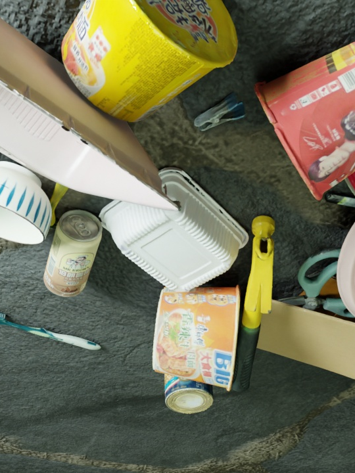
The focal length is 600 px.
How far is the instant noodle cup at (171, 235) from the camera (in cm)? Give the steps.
Edge pixels: (115, 200), (203, 284)
Real span ≈ 15.7 cm
Span in pixels = sqrt((203 - 115)^2 + (284 - 200)^2) = 122 px
Distance = focal length * real span / span in pixels = 600 * 15.7 / 122 = 77.2 cm
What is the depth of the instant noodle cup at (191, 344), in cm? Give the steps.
Edge pixels: (226, 287), (227, 390)
Real span ≈ 14.7 cm
Span in pixels = sqrt((227 - 226)^2 + (390 - 287)^2) = 103 px
Distance = focal length * real span / span in pixels = 600 * 14.7 / 103 = 85.6 cm
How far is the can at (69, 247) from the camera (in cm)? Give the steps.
Edge pixels: (86, 211), (57, 295)
Real span ≈ 11.7 cm
Span in pixels = sqrt((86 - 57)^2 + (295 - 211)^2) = 89 px
Distance = focal length * real span / span in pixels = 600 * 11.7 / 89 = 78.9 cm
